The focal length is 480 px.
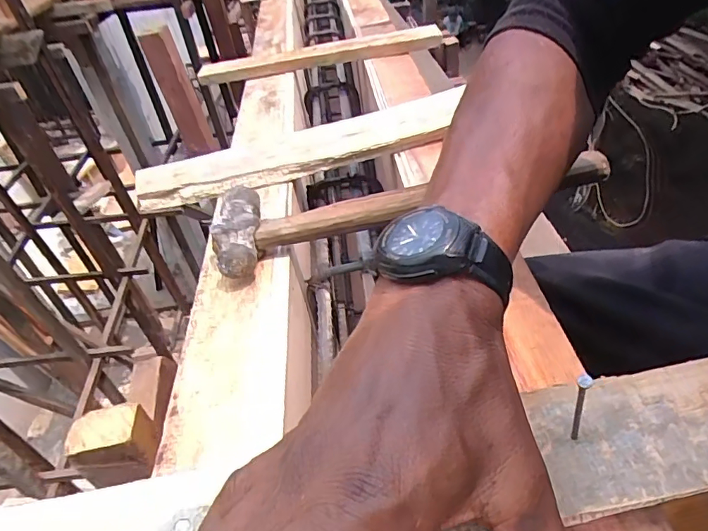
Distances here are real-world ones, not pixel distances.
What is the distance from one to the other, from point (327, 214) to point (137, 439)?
339 millimetres

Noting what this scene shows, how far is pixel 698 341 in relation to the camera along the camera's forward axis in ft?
1.130

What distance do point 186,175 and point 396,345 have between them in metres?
0.346

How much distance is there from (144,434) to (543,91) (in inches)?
20.13

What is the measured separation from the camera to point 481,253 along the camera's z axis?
0.192 meters

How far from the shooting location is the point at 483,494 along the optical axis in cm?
16.0

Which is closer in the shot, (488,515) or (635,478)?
(488,515)

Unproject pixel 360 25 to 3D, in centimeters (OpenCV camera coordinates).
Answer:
(1.3, -42.3, 85.5)

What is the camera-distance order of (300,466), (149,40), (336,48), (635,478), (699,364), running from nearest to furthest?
(300,466), (635,478), (699,364), (336,48), (149,40)

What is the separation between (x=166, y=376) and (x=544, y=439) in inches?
30.91

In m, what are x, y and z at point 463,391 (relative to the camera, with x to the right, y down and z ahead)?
(0.039, 0.045, 0.169)

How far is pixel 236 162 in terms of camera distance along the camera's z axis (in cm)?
47.3

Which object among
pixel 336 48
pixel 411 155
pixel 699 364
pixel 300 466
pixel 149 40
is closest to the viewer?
pixel 300 466

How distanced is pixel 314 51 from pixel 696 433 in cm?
65.5

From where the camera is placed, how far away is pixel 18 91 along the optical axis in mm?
2152

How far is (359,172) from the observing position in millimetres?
522

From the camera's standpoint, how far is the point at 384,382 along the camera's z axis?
169 millimetres

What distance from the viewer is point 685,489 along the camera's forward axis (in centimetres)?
19.2

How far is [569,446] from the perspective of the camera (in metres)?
0.214

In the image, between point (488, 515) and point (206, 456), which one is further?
point (206, 456)

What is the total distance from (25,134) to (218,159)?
2.453 metres

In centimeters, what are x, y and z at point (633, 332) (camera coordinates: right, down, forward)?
(22.8, 5.5, 37.6)

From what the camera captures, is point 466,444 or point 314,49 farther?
point 314,49
